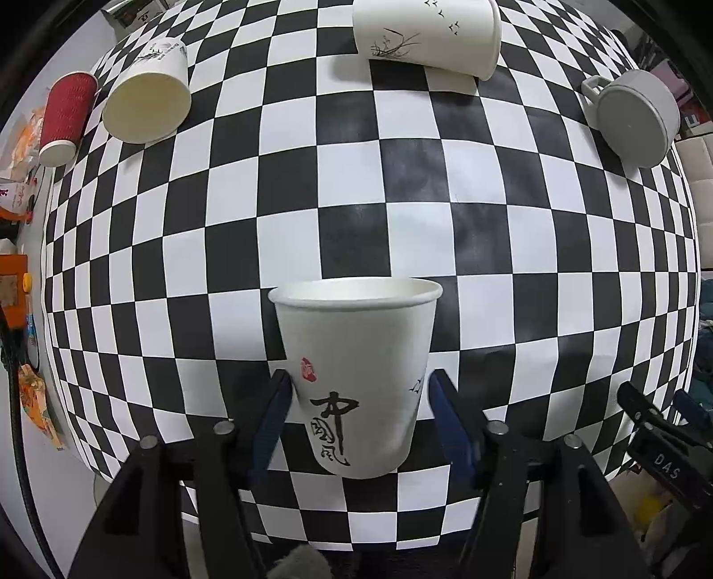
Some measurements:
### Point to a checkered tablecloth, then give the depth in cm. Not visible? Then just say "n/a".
[489, 248], 13.8 centimeters

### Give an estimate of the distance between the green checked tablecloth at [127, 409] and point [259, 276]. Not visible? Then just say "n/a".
n/a

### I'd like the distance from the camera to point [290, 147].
14.1 centimeters

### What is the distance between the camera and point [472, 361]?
14.2 centimeters

